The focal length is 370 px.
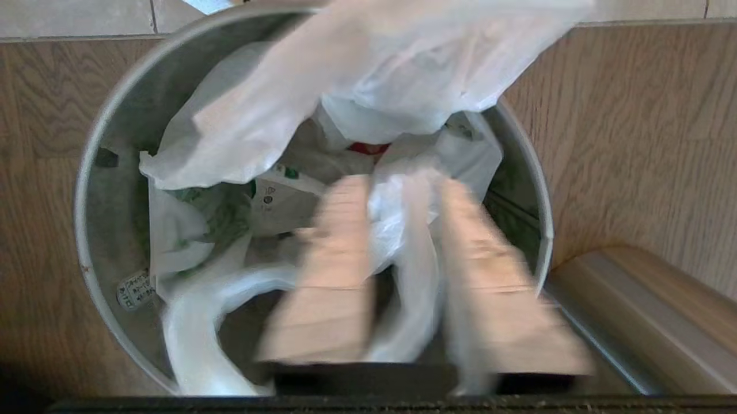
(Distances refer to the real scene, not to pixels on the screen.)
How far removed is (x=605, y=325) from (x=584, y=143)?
9.00 inches

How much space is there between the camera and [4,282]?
0.483 m

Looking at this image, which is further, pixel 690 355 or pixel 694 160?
pixel 694 160

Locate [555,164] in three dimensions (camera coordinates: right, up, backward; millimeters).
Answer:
(244, 58, -487)

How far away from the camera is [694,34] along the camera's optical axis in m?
0.458

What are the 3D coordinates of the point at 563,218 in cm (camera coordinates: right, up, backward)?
(26.3, -1.4, -50.3)

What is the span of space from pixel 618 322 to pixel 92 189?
48.2cm

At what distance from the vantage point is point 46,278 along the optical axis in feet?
1.589

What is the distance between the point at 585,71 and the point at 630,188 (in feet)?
0.568

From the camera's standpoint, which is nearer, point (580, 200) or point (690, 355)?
point (690, 355)

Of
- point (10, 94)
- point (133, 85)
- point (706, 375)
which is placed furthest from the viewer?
point (10, 94)

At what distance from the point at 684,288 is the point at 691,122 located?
23.4 centimetres

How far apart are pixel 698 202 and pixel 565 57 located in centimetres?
28.5

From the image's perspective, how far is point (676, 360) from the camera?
337mm

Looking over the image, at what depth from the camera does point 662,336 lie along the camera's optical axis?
1.182 feet

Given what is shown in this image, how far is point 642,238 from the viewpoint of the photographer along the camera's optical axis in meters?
0.517

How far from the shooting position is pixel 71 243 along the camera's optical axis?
47.5 cm

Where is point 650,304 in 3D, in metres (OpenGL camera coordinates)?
(0.303, -0.104, -0.397)

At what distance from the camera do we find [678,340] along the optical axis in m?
0.348

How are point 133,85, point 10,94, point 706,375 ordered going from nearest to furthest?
point 133,85, point 706,375, point 10,94

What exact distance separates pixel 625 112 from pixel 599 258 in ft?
0.639

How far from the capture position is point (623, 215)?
50.7cm

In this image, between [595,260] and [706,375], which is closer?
[706,375]
